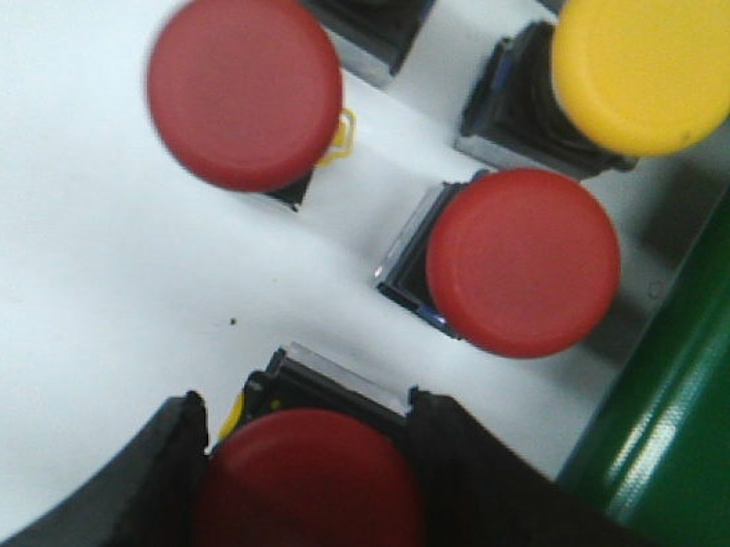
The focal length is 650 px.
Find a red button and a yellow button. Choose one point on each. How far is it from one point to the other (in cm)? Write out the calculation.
Red button: pixel (244, 76), depth ≈ 12.5 cm
Yellow button: pixel (639, 66), depth ≈ 12.7 cm
Offset in the image plane ≈ 7.6 cm
Depth offset = 12.7 - 12.5 = 0.2 cm
Total distance = √(offset in the image plane² + depth offset²) = √(7.6² + 0.2²) = 7.6 cm
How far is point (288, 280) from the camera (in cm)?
20.4
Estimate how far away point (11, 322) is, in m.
0.201
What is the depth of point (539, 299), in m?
0.130
